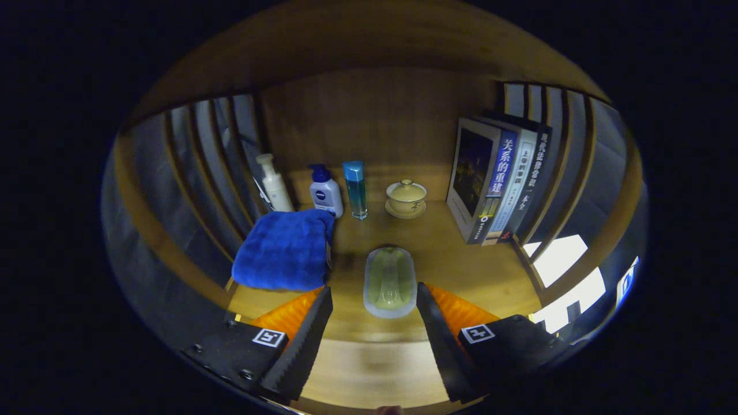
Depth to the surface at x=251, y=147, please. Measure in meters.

0.343 meters

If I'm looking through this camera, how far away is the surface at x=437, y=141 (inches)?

15.0 inches

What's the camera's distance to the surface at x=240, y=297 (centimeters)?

25.5 centimeters

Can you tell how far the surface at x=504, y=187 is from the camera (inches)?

9.7 inches

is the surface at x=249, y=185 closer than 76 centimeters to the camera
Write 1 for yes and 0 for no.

1

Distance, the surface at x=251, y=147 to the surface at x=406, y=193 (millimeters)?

378 millimeters

